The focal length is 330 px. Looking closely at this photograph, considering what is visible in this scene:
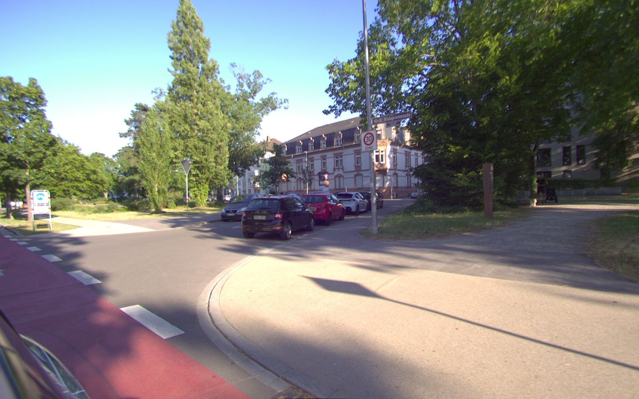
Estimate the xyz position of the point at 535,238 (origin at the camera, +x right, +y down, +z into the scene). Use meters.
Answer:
(4.86, 0.86, 7.29)

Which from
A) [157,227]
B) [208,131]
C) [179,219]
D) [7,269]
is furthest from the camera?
[208,131]

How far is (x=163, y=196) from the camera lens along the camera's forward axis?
26.7 metres

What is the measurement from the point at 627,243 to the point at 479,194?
357 inches

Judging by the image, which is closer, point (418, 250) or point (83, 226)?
point (418, 250)

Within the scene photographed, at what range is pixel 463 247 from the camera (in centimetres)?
706

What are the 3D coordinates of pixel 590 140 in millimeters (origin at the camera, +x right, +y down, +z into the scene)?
(32783, -6659, 39477)

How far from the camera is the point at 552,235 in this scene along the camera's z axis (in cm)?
757

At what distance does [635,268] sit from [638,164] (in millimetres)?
45106

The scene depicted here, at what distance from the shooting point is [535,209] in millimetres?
13526

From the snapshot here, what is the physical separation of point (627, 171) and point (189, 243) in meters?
47.9

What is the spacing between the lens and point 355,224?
13.9 meters

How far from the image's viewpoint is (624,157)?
3415 centimetres

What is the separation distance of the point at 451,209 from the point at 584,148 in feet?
129

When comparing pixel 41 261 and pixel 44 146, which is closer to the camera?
pixel 41 261

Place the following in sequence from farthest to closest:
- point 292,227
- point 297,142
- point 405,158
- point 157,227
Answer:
1. point 297,142
2. point 405,158
3. point 157,227
4. point 292,227

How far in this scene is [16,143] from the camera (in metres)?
21.3

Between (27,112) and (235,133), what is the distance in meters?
29.2

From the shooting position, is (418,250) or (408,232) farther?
(408,232)

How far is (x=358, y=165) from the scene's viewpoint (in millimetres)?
56695

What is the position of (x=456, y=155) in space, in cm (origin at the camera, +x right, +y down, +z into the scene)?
(640, -191, 1502)

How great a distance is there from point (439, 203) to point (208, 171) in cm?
2385

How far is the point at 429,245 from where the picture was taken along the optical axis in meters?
7.54
